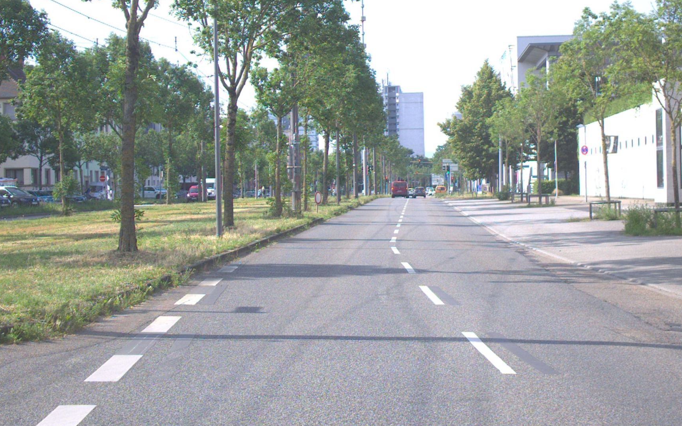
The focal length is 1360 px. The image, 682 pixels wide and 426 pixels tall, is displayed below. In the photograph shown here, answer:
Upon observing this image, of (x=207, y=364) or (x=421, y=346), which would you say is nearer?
(x=207, y=364)

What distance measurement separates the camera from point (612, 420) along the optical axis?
9105mm

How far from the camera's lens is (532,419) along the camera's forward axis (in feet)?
29.6

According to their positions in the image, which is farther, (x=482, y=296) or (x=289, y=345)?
(x=482, y=296)

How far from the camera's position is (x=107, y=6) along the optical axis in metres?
21.2

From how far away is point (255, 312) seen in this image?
16.6 meters

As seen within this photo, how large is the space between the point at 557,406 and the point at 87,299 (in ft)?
25.3

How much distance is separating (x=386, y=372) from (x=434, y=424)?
248cm

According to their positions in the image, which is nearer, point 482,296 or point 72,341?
point 72,341

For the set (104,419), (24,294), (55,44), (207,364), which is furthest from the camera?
(55,44)

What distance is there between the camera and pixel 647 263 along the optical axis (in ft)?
84.6

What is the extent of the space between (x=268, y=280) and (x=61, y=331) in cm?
896

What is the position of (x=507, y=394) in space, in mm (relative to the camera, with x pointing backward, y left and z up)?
(-10144, -1244, -1342)

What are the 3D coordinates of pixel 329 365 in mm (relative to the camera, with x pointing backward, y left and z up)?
(-11669, 95, -1299)

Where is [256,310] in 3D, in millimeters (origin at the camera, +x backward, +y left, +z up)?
(-16858, 1041, -1206)

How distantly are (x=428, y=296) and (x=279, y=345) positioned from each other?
5.96 meters

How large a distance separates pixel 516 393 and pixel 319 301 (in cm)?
802

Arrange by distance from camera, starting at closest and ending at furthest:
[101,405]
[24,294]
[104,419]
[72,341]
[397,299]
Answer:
1. [104,419]
2. [101,405]
3. [72,341]
4. [24,294]
5. [397,299]

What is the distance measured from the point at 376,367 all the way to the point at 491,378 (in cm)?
118

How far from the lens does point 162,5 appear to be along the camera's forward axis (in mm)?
24417

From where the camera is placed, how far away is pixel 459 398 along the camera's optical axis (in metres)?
9.91

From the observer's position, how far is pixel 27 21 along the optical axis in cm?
4909

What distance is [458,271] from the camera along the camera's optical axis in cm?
2484
